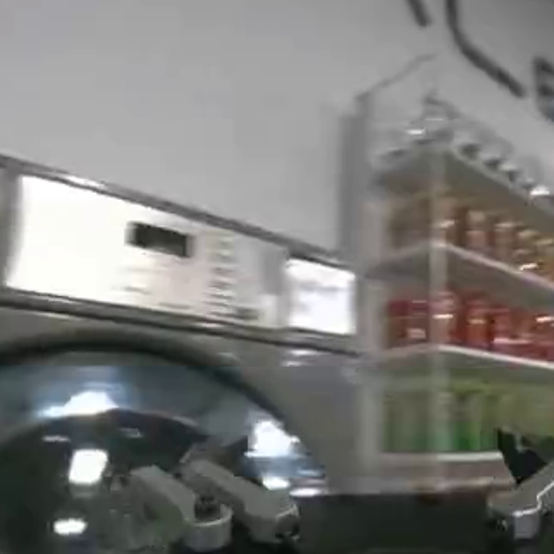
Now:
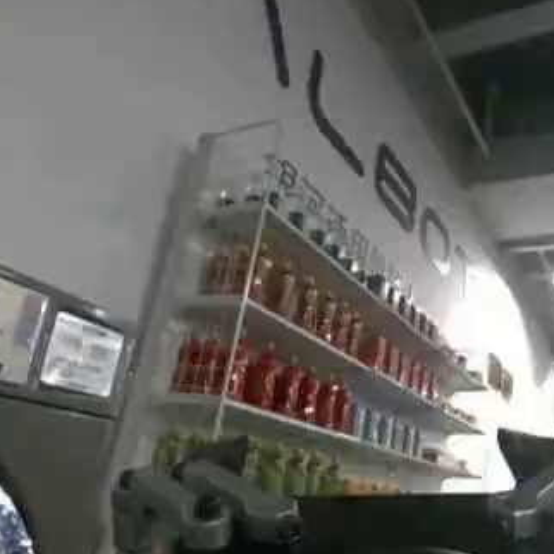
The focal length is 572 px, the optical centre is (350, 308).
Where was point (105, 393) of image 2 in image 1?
[346, 331]
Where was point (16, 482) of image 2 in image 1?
[290, 419]
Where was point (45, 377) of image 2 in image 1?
[293, 321]
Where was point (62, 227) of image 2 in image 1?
[256, 215]
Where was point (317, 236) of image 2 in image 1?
[493, 167]
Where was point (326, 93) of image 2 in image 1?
[466, 18]
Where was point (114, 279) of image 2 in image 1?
hidden
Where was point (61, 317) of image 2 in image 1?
[293, 263]
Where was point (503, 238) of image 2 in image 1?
out of view
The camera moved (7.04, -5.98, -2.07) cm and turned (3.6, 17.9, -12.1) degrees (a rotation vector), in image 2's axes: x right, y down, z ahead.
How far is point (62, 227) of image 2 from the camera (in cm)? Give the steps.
In image 1: (256, 215)
Lens distortion: small
With the camera's turn undone = (256, 215) rotated by (-3.6, -17.9, 12.1) degrees = (80, 205)
Parallax in y = 205 − 227 = -22 px
Pixels from centre = 205 − 308 = -103 px
Depth = (focal length × move down − pixels from centre × move ahead) ÷ parallax = (572 × (-5.98) − (-103) × (-2.07)) ÷ (-22) = (-3420.56 − 213.21) ÷ (-22) = -3633.77 ÷ (-22) = 165.2 cm
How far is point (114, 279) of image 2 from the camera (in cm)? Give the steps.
In image 1: hidden, so can't triangulate
Depth by eye ≈ 182.5 cm
